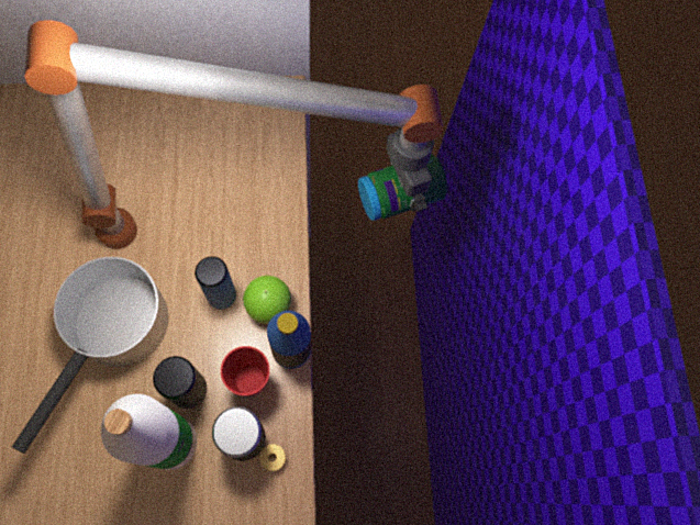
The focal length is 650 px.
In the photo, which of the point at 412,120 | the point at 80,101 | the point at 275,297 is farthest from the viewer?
the point at 275,297

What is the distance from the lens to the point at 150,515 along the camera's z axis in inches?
39.49

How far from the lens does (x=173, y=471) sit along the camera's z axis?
1.028 m

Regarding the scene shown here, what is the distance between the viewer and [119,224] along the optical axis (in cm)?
110.9

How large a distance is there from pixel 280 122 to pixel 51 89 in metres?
0.591

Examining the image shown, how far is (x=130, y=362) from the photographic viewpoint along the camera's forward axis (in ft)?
3.502

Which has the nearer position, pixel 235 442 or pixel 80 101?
pixel 80 101

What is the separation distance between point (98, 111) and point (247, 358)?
598mm

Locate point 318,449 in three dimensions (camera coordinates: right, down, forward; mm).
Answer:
(-94, 547, 1880)

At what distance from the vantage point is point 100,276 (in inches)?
43.30

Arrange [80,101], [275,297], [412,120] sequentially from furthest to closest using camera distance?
1. [275,297]
2. [412,120]
3. [80,101]

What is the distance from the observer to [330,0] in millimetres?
2443

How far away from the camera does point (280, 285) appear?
1.077 m

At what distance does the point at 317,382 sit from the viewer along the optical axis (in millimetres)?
1947

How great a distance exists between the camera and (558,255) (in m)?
0.899

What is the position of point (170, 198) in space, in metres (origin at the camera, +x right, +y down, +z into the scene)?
(-0.337, -0.121, 1.194)

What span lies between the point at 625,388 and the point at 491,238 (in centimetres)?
52.3

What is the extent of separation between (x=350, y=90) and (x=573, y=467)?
1.874ft

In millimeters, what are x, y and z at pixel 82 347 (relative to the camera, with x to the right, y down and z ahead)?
(-461, 147, 1082)

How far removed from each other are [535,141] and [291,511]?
68.0cm

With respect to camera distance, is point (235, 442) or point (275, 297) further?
point (275, 297)

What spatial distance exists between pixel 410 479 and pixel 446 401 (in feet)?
1.205
